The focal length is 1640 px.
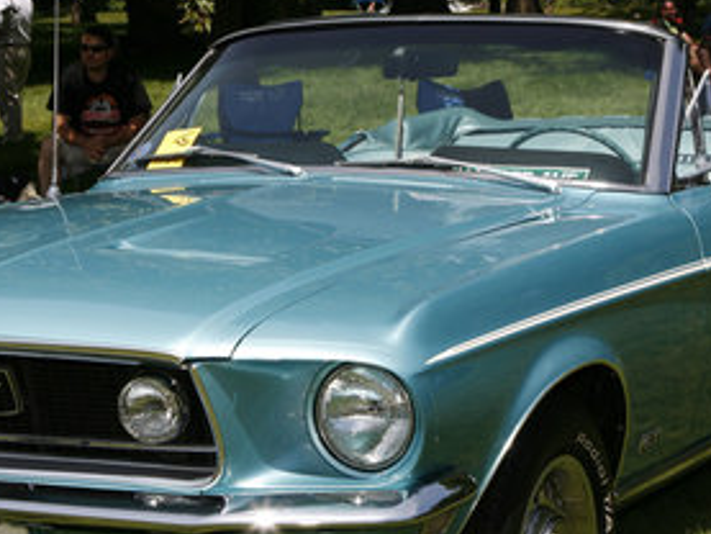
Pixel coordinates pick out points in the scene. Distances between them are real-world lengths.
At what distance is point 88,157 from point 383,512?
6.48 metres

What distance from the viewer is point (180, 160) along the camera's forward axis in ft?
15.4

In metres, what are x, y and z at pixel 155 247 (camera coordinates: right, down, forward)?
(-0.43, -0.04, 3.54)

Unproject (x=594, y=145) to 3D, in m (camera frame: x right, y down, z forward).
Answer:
(0.64, -0.32, 4.40)

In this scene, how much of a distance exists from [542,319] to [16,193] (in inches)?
102

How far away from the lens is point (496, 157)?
437cm

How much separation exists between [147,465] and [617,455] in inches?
48.6

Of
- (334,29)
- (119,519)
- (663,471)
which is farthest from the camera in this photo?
(334,29)

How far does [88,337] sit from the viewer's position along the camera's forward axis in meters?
2.96

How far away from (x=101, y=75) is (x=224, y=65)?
4.83m

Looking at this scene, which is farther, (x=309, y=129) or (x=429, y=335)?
(x=309, y=129)

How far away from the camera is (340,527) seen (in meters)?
2.85

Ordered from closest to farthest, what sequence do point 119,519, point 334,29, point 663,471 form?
point 119,519, point 663,471, point 334,29

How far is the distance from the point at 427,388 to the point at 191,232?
979mm

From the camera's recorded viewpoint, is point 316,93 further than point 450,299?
Yes

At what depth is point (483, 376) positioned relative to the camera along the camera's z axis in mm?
3098

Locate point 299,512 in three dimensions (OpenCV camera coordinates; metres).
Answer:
(-0.10, 0.43, 2.87)

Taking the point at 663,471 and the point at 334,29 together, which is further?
the point at 334,29

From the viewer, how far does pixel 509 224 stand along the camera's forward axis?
378 cm

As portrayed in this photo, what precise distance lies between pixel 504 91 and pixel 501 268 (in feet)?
4.52

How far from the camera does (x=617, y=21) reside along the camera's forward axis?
455cm

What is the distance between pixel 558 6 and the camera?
153ft

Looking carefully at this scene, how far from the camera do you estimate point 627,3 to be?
157ft
